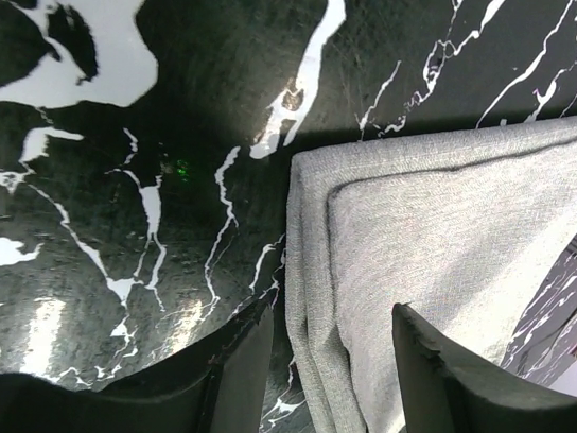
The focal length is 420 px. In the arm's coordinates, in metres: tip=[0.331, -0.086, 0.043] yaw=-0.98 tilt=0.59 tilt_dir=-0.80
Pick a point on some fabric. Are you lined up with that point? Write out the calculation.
Fabric: pixel (450, 223)
Where the gripper would land: (314, 284)
Error right in the picture ~ 0.080 m
Error up in the picture ~ -0.010 m (measured in the arm's xy plane; from this camera angle, the point appears above the landing spot)
Picture right, in the arm's axes = (cos(yaw), sin(yaw)) = (cos(-0.98), sin(-0.98)) = (0.557, -0.830)
Picture up, in the arm's axes = (-sin(yaw), cos(yaw)) = (0.830, 0.557)
Move = error right * picture right + error up * picture up = 0.080 * (0.557, -0.830) + (-0.010) * (0.830, 0.557) = (0.036, -0.072) m
New position = tip + move = (0.331, -0.086) + (0.036, -0.072) = (0.367, -0.158) m
Distance to move = sqrt(0.036**2 + (-0.072)**2) = 0.080 m
Lined up (within 0.02 m)? 0.080 >= 0.02, so no
